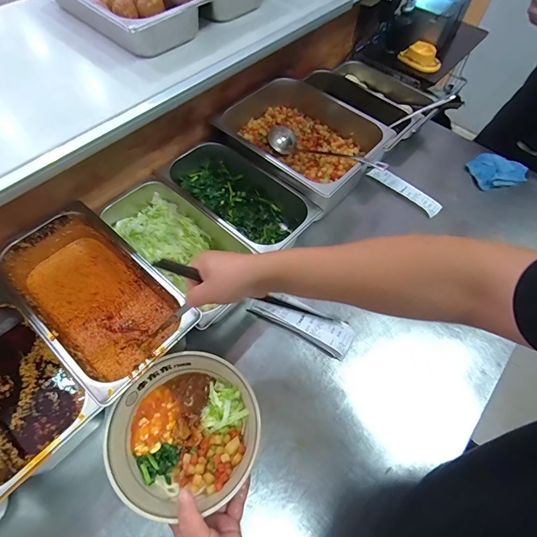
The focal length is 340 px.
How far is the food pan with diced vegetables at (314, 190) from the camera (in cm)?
79.3
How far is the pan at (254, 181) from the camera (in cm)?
73.1
